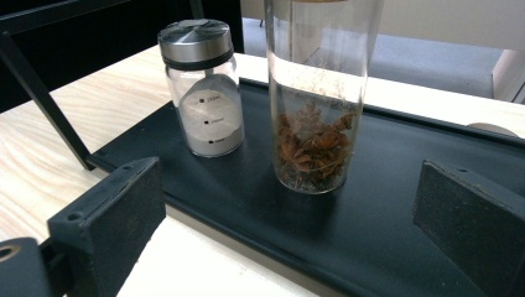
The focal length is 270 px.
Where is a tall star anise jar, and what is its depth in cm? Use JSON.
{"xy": [317, 98], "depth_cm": 16.1}
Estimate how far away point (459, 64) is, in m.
1.783
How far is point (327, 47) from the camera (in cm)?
14.1
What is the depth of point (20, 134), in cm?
31.6
